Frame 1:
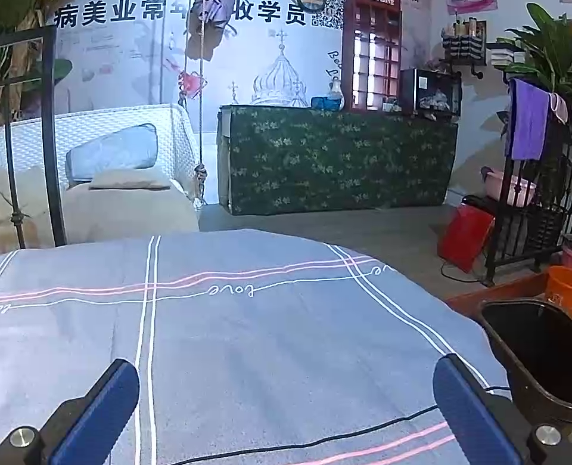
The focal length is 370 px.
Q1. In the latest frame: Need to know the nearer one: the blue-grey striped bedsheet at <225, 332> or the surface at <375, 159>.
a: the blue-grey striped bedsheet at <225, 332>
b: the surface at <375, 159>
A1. a

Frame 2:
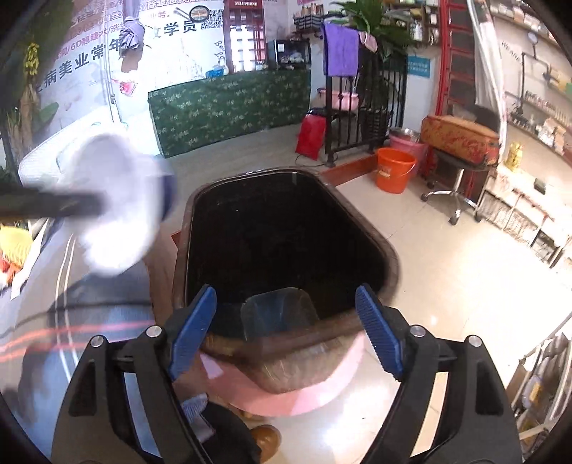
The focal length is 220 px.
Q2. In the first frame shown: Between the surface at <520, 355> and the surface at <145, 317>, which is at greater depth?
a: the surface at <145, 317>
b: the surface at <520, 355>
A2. b

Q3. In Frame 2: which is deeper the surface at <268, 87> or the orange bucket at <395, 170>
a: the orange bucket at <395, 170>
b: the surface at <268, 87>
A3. b

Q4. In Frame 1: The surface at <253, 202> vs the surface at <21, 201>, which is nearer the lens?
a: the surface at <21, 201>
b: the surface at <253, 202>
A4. a

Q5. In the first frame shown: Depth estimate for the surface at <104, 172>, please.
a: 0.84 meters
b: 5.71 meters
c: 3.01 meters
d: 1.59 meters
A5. d

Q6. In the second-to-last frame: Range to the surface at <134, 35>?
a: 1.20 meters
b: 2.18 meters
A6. b

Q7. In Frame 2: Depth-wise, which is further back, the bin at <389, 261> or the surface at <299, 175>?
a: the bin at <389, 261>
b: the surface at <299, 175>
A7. b

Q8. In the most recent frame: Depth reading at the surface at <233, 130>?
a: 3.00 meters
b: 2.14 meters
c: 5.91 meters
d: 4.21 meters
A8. b

